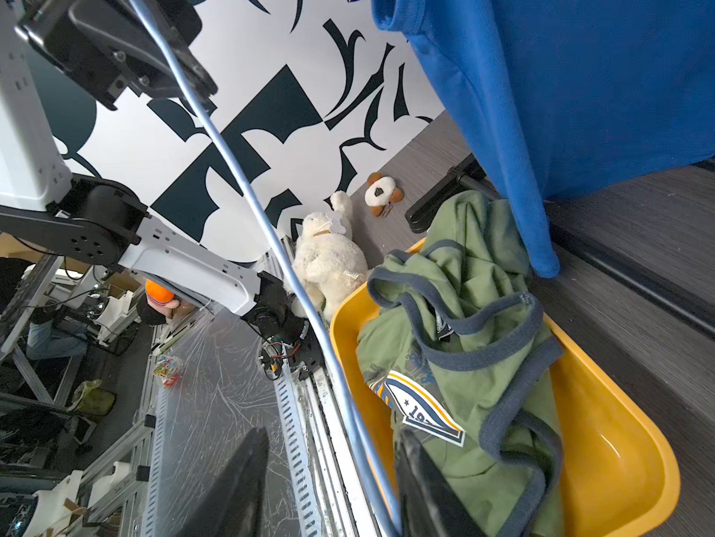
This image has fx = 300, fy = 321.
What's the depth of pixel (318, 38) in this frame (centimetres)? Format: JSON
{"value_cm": 61.5}
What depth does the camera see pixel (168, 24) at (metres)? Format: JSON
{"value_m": 0.180}
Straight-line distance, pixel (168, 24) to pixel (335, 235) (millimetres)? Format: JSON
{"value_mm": 411}
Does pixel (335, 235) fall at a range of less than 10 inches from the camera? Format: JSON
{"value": false}
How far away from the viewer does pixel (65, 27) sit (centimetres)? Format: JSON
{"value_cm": 17.5}
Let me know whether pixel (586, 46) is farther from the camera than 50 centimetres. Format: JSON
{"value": false}
